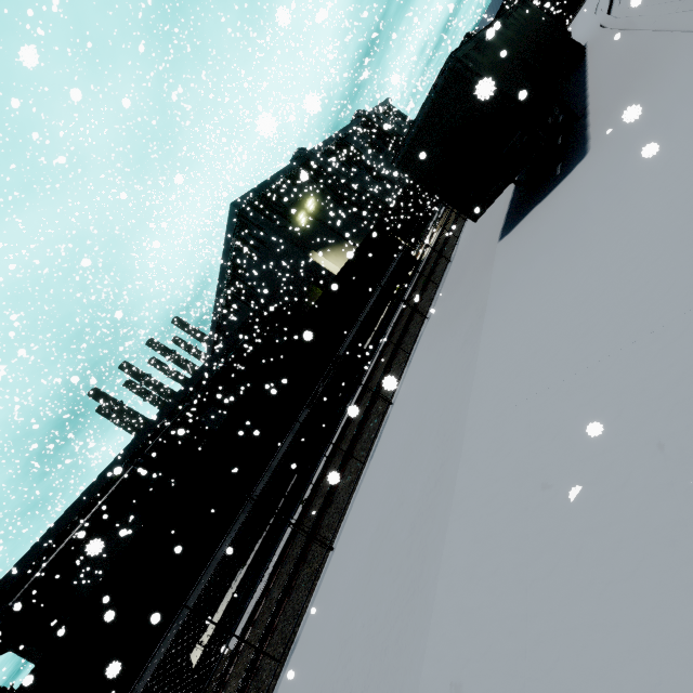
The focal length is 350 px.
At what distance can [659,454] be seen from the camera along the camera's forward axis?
2.58 m

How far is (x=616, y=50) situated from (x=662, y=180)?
1028cm

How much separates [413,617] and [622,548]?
3265 mm

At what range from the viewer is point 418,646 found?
166 inches

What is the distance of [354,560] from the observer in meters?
6.41

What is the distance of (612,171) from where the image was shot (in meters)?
6.08

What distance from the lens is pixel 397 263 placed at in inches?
882

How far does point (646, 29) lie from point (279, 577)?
17.7 metres

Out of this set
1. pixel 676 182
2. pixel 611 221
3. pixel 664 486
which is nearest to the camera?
pixel 664 486

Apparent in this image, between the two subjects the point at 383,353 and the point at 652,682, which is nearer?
the point at 652,682

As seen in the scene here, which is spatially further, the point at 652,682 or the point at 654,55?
the point at 654,55

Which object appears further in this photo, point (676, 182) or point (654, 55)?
point (654, 55)

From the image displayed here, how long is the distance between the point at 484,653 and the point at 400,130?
2468 inches

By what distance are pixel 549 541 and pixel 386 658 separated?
124 inches

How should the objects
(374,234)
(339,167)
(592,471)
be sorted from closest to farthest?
1. (592,471)
2. (374,234)
3. (339,167)

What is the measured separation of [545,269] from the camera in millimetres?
6152

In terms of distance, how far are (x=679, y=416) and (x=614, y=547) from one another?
1.09 meters

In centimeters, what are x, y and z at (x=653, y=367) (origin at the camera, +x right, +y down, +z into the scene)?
(271, 19, 306)

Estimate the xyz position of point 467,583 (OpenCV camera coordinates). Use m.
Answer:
(1.21, 2.38, 3.49)

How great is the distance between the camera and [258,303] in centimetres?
3822

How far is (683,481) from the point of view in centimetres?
234

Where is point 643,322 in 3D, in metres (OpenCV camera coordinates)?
(2.97, -0.24, 3.46)

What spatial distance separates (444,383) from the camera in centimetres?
800
